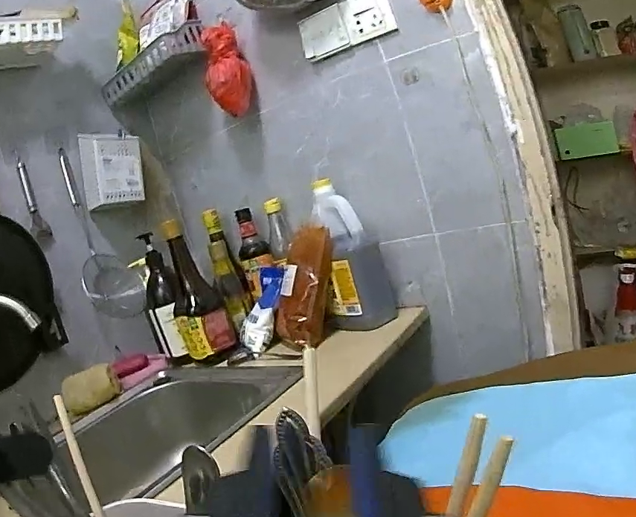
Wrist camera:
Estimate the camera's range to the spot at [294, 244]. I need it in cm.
78.2 centimetres, roughly.
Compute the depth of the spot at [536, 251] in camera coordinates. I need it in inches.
25.9 inches.
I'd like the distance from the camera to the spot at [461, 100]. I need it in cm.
It's about 65.8 centimetres away.
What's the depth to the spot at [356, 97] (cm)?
It's 74.5 centimetres away.
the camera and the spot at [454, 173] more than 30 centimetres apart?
yep
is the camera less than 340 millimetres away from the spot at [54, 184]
nope
